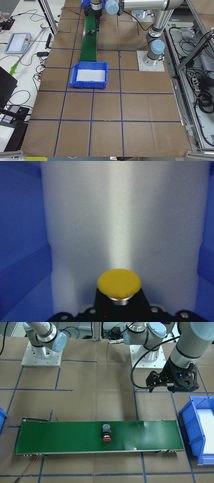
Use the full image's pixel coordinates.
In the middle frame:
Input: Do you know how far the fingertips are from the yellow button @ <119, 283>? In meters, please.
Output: approx 0.024 meters
